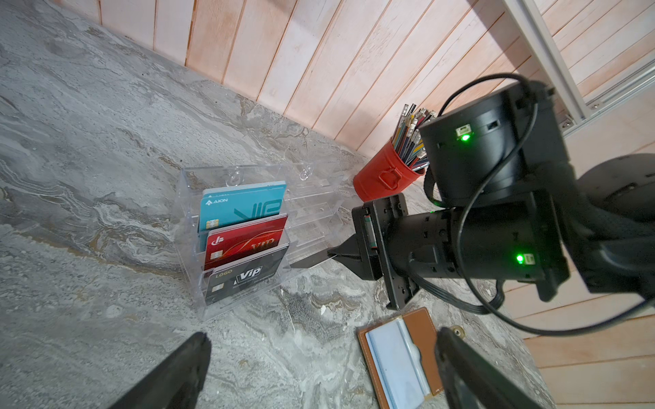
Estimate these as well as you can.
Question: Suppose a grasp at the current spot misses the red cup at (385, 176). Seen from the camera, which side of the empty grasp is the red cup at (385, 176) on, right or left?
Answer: Right

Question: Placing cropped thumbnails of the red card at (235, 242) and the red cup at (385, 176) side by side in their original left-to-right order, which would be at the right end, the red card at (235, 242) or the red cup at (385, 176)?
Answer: The red cup

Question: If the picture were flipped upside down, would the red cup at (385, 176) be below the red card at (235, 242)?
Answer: Yes

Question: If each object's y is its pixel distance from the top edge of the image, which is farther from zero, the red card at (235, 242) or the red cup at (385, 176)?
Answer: The red card

